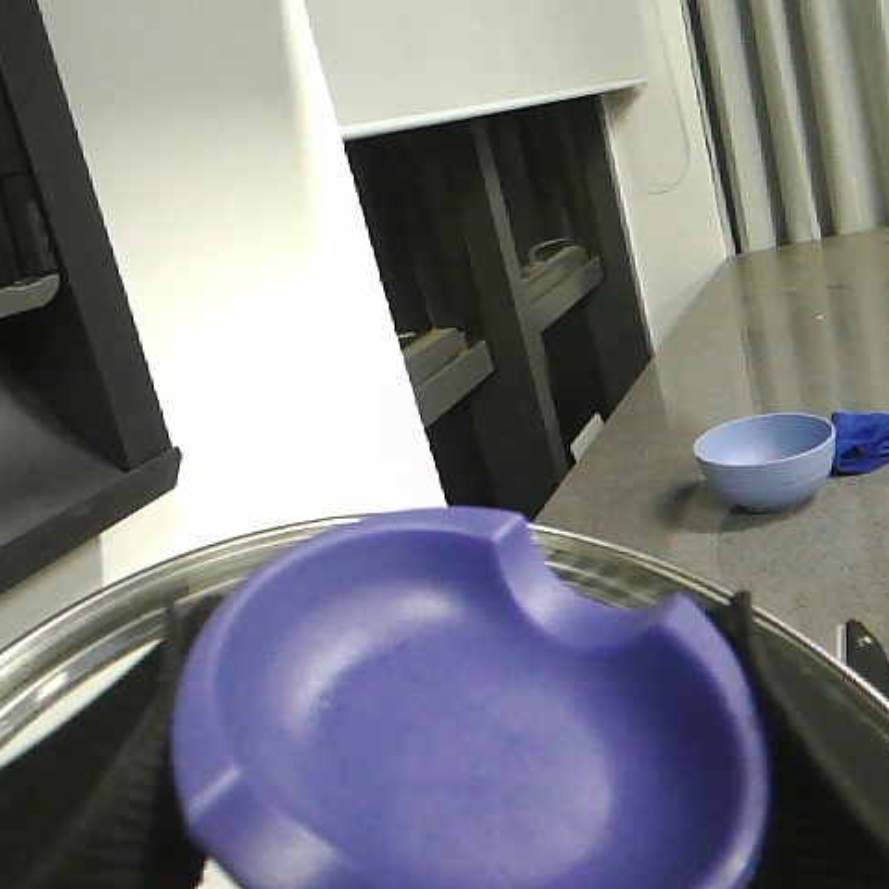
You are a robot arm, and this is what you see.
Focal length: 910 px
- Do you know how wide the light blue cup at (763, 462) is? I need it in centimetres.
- That'd be about 13.2 centimetres.
